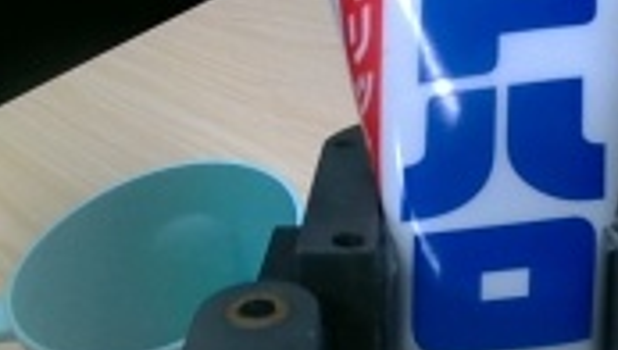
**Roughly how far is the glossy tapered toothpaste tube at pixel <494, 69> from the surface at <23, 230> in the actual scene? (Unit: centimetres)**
40.5 centimeters

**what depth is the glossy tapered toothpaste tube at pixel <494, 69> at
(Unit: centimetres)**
7.7 centimeters

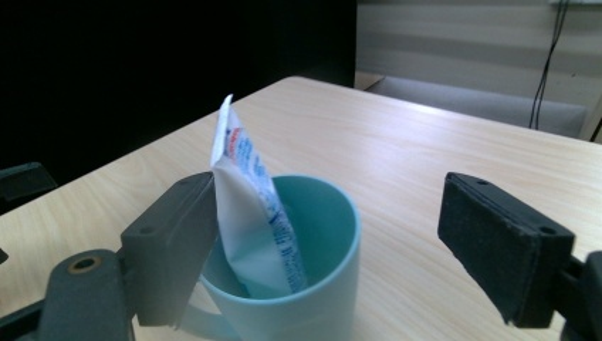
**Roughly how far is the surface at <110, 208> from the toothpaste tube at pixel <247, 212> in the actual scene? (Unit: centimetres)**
29.4 centimeters

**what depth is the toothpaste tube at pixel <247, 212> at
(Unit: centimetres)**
14.2 centimeters

